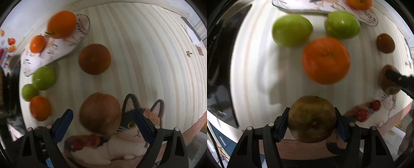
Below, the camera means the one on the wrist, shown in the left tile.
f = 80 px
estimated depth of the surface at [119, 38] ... 15.3 cm
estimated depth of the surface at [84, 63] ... 11.4 cm
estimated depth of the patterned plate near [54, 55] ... 16.9 cm
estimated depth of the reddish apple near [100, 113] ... 10.1 cm
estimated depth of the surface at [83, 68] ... 12.2 cm
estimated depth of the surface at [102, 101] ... 10.7 cm
